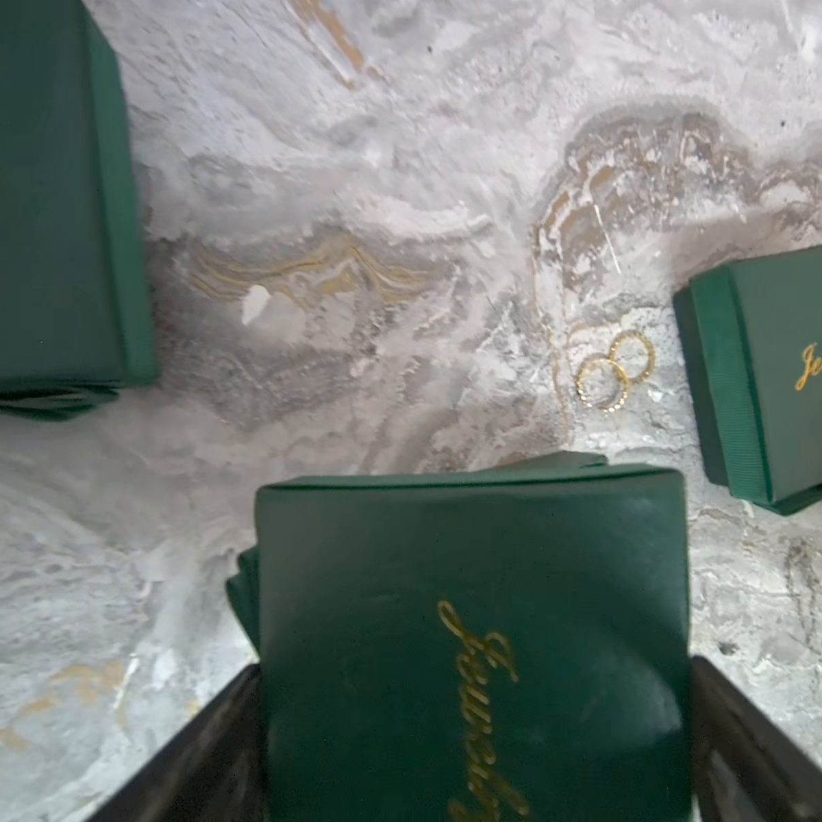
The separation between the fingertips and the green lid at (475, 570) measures 3.1 cm.
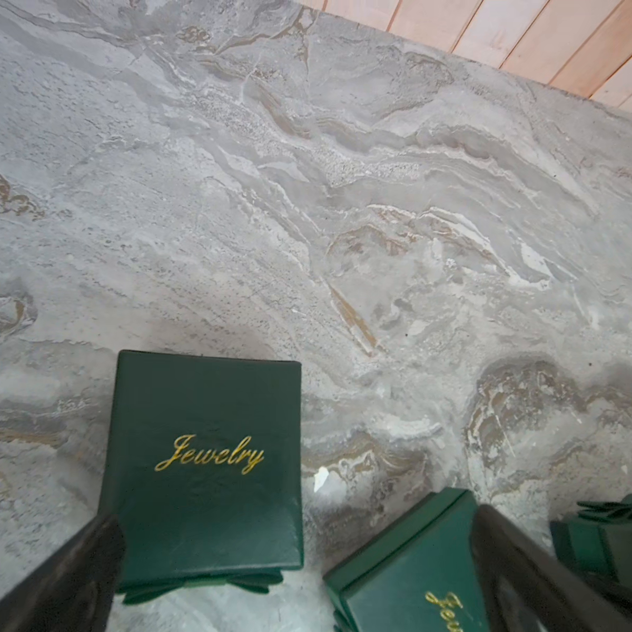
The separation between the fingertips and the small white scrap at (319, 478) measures 10.7 cm.
